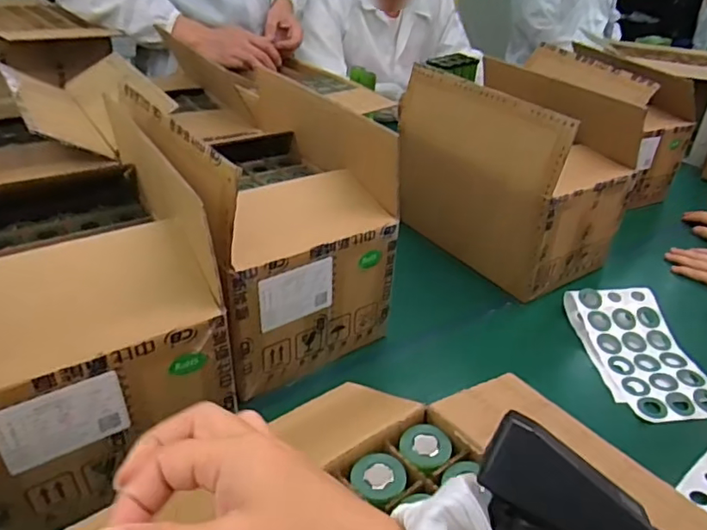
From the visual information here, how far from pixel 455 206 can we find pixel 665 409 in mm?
360

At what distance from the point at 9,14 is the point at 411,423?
1.188 m

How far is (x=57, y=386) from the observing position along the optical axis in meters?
0.405

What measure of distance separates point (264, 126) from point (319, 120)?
0.461ft

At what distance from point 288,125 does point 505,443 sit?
555mm

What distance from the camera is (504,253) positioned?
0.725 metres

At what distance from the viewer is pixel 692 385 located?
59.6 centimetres

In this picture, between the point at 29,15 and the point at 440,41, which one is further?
the point at 440,41

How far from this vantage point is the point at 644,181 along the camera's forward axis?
0.928m

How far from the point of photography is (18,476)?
1.390ft

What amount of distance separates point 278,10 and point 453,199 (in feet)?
1.918

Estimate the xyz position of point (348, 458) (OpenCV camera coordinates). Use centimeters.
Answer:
(-0.3, 11.6, 34.0)

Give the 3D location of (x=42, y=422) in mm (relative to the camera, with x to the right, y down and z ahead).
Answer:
(-217, 111, 415)

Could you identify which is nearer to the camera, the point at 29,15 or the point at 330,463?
the point at 330,463

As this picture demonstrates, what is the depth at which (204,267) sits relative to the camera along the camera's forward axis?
46.7 centimetres

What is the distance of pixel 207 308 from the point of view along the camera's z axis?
1.482 ft

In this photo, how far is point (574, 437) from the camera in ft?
1.208

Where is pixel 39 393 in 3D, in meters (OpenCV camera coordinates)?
(-0.212, 0.087, 0.401)

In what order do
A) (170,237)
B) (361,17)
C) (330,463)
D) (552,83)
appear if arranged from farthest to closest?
(361,17) > (552,83) > (170,237) > (330,463)

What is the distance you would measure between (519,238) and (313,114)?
0.961 feet

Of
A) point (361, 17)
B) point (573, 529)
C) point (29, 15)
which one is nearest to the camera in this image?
point (573, 529)

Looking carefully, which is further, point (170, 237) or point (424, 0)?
point (424, 0)

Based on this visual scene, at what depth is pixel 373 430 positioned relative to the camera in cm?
35.4
